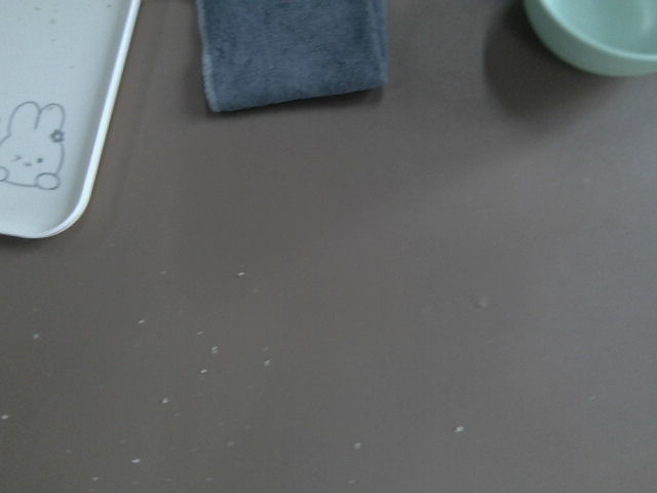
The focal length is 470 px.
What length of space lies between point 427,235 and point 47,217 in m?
0.261

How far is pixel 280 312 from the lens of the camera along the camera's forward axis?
30.9cm

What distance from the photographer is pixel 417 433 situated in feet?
0.953

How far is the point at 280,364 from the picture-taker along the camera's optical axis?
0.304 metres

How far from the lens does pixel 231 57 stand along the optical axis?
12.86 inches

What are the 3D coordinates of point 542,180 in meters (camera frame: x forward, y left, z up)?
(0.307, -0.138, 0.042)

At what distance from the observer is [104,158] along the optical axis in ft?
1.099

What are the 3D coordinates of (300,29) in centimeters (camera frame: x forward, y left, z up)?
(32.7, 2.0, 14.8)

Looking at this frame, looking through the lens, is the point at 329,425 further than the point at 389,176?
No

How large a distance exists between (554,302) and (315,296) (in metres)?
0.150

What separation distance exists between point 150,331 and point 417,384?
0.579 ft

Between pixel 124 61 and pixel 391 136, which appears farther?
pixel 124 61

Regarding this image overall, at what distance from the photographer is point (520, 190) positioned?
0.307 m

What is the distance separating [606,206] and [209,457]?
0.973 ft

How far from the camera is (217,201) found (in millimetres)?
324

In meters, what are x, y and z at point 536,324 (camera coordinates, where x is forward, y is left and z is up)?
(0.294, -0.128, -0.049)

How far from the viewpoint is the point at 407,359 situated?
29.8 cm

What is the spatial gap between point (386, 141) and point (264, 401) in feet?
0.616

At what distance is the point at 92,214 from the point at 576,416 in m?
0.339

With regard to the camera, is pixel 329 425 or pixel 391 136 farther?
pixel 391 136

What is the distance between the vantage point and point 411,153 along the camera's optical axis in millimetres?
317
